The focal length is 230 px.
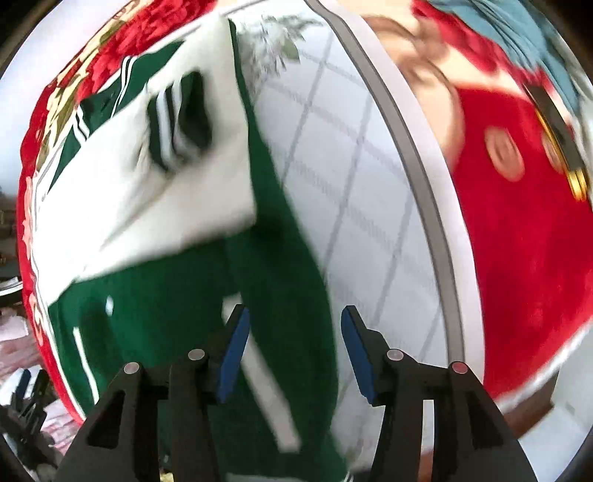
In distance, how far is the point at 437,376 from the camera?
0.06 meters

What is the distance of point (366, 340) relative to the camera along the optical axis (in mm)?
88

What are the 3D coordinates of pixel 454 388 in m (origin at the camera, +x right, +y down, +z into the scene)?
(0.057, 0.048, 0.054)

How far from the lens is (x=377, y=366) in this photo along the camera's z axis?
7.3 cm

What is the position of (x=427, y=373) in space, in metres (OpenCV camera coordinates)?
(0.050, 0.046, 0.065)

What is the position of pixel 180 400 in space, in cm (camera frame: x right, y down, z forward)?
(-3.4, 4.5, 5.2)

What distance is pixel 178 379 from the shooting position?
0.06 meters

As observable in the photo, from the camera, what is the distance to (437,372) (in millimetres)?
65

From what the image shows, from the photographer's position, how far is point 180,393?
5.5cm

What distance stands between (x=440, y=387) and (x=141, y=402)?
10.5 centimetres

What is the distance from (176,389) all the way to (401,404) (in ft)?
0.23

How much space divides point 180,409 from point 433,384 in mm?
85

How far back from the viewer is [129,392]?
0.05 metres

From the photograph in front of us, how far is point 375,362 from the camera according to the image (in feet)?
0.25

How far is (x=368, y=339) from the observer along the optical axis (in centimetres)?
8.8
